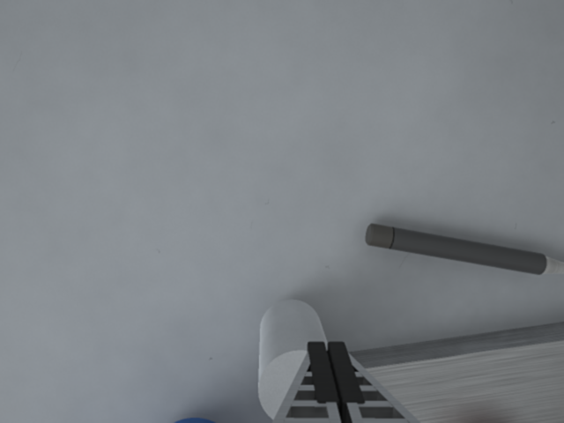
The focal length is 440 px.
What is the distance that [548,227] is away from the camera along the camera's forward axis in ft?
0.833

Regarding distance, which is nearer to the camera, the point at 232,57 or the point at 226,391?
the point at 232,57

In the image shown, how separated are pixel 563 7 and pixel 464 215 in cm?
12.5

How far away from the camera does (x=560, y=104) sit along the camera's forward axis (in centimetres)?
24.5

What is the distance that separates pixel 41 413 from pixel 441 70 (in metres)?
0.302

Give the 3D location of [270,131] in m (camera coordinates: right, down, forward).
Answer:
(-0.007, -0.044, 0.241)

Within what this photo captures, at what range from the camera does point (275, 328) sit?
8.56 inches

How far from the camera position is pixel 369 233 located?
0.241 metres

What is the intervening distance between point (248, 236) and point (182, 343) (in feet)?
0.242

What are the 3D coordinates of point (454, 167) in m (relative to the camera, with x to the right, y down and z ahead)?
(0.098, -0.025, 0.248)

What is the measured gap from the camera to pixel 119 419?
0.258 m

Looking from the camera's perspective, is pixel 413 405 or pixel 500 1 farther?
pixel 413 405

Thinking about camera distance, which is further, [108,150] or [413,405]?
[413,405]

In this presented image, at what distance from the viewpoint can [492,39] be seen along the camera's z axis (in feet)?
0.787

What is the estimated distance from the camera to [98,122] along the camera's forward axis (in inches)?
9.34

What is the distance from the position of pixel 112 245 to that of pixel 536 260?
23.7 centimetres

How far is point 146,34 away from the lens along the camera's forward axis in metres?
0.233
